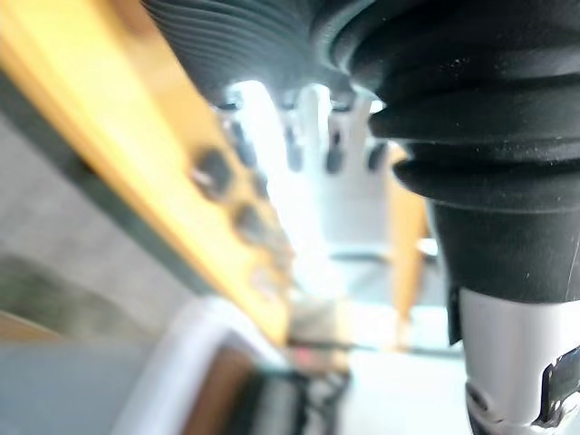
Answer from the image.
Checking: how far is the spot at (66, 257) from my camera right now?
approx. 591 mm
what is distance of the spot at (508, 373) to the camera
approx. 124 mm
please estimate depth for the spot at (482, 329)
approx. 118 mm
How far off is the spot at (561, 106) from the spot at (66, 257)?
approx. 777 mm
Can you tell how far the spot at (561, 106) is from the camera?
approx. 49 mm
